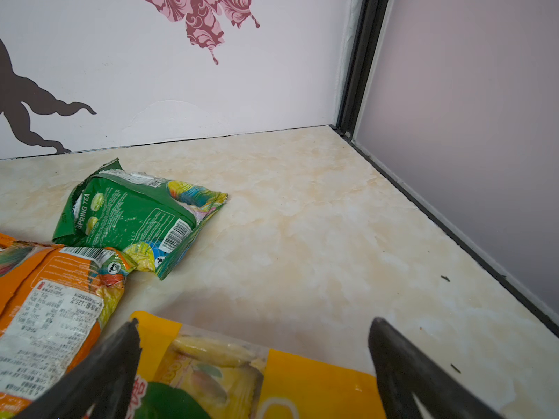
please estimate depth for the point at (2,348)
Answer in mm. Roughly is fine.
about 128 mm
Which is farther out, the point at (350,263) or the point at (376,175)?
the point at (376,175)
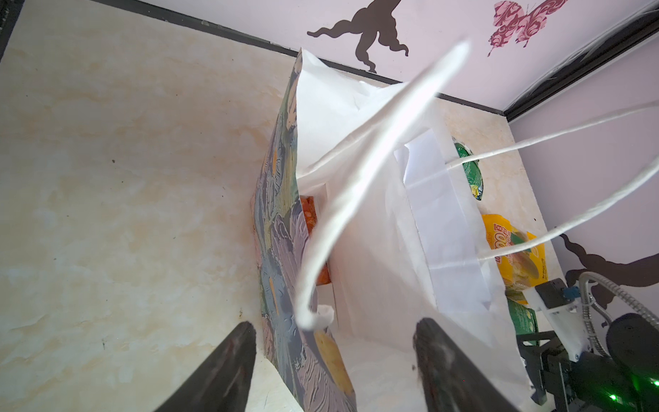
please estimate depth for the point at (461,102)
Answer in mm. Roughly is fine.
about 736 mm
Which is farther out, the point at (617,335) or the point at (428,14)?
the point at (428,14)
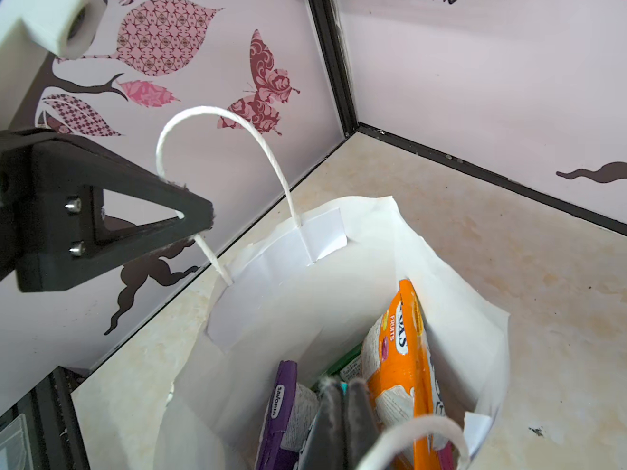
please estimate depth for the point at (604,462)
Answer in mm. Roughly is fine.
about 304 mm
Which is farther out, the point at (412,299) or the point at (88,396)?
the point at (88,396)
